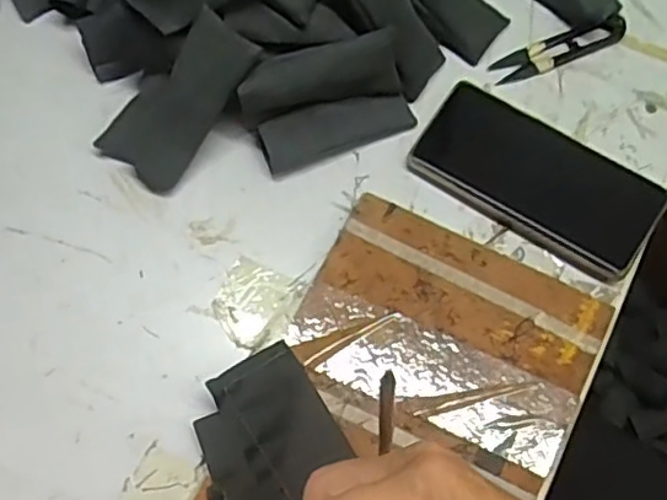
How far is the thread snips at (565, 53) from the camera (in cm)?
50.0
